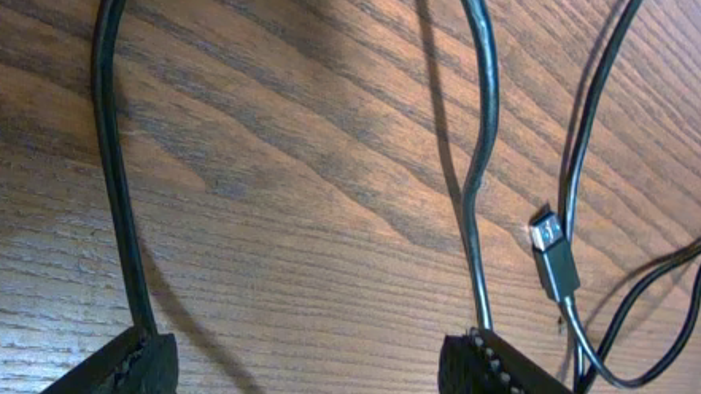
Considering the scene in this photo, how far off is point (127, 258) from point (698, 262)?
0.335 metres

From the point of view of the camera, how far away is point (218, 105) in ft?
0.432

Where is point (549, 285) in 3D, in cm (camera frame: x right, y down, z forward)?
(8.6, 3.8, 23.4)

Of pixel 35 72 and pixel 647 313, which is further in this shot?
pixel 647 313

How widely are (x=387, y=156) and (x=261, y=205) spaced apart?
0.150 feet

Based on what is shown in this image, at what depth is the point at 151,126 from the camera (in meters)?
0.123

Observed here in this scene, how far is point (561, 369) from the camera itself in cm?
26.8

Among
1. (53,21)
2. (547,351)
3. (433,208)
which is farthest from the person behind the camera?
(547,351)

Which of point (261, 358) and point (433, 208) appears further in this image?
point (433, 208)

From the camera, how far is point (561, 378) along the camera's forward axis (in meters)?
0.271

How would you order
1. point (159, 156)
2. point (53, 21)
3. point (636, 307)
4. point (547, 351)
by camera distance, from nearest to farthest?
point (53, 21), point (159, 156), point (547, 351), point (636, 307)

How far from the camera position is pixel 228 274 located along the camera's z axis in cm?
14.6

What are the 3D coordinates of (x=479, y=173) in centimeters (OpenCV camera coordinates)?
(4.6, -0.9, 19.1)

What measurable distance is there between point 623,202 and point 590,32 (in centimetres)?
9.1

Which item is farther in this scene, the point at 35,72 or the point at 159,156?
the point at 159,156

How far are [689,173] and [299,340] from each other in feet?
0.797

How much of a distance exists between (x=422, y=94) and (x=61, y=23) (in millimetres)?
108

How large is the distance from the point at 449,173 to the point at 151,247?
10.5cm

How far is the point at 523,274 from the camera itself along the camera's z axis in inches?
8.98

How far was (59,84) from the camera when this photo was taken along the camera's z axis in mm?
109

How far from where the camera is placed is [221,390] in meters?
0.155

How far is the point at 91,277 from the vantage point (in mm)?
124

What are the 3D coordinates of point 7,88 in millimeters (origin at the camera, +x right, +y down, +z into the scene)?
(-73, -23, 103)
